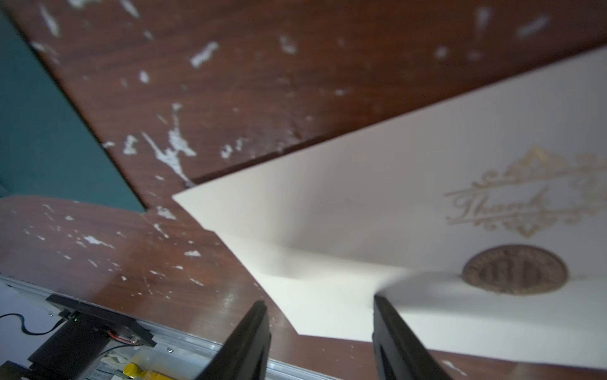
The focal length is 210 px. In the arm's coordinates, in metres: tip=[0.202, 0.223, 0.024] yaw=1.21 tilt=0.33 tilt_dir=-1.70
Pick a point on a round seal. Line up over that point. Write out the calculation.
Round seal: at (515, 269)
Going straight down, the gripper lands at: (318, 283)
Gap right in the image ≈ 0.067 m
Gap up in the image ≈ 0.036 m
Image right, in the arm's axes = (cos(yaw), sin(yaw)) = (cos(1.21), sin(1.21)) = (0.353, 0.936)
Image up, in the arm's axes = (-sin(yaw), cos(yaw)) = (-0.936, 0.353)
Move = gap right × image right + gap up × image up = 0.067 × (0.353, 0.936) + 0.036 × (-0.936, 0.353) = (-0.010, 0.075) m
Target = tip + move = (0.202, 0.223) + (-0.010, 0.075) = (0.192, 0.298) m
Length of the move = √((-0.010)² + 0.075²) = 0.076 m
Already lined up (within 0.02 m)? 0.076 ≥ 0.02, so no
